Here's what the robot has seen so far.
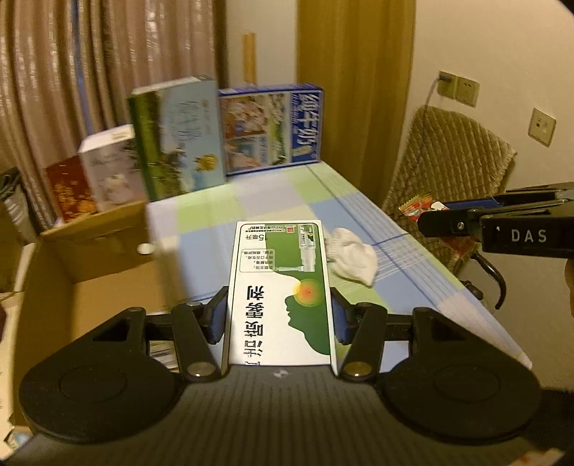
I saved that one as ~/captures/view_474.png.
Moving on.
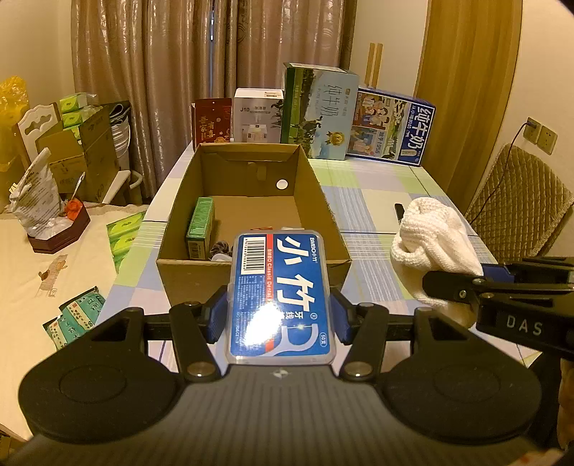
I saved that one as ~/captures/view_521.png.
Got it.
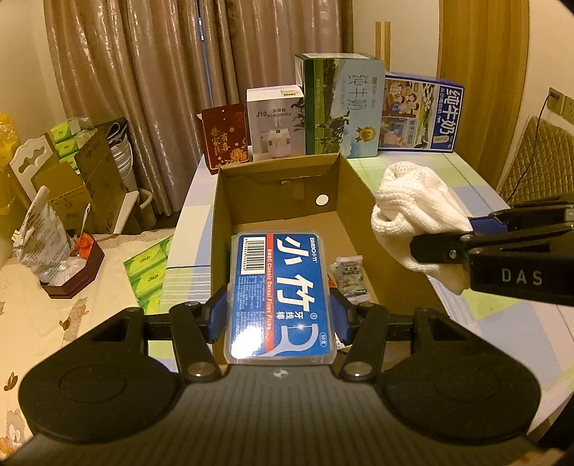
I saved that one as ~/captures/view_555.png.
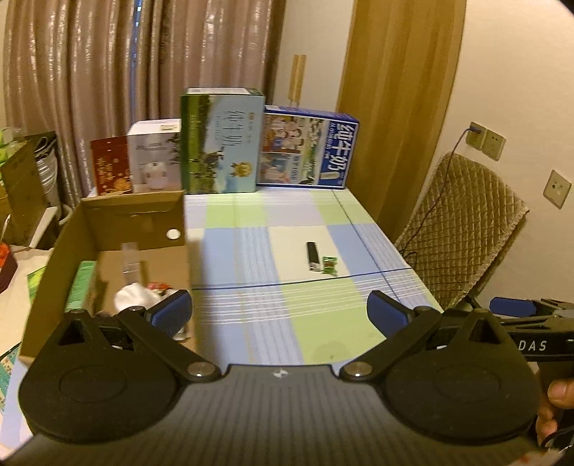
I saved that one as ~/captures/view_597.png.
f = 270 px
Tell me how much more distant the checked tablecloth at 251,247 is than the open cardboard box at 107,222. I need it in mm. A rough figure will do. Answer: 120
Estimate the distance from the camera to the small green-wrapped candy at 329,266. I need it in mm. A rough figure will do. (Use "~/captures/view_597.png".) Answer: 533
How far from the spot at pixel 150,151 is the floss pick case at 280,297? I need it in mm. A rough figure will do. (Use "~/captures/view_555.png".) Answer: 1654
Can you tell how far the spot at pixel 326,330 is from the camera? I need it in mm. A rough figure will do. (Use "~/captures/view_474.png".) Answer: 121
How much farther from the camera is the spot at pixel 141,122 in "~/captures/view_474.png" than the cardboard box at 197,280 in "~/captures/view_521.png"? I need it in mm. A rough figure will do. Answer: 214
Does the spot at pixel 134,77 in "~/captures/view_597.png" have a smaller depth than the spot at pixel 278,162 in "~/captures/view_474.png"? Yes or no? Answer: no
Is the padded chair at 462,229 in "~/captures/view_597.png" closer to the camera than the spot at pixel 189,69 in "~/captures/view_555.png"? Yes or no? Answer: yes
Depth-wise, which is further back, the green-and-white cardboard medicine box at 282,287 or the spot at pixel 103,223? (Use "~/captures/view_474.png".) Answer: spot at pixel 103,223
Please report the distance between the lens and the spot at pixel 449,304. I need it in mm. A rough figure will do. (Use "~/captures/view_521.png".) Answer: 151
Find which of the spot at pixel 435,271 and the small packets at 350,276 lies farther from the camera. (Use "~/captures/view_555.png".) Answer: small packets at 350,276
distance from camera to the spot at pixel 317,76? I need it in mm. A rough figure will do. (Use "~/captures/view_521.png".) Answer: 626
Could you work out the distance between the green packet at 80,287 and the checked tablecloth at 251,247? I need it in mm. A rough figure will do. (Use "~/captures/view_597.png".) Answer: 348
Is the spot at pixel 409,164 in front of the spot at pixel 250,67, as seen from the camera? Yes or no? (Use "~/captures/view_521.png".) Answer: yes
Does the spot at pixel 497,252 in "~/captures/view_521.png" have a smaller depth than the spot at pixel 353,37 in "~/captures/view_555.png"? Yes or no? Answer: yes
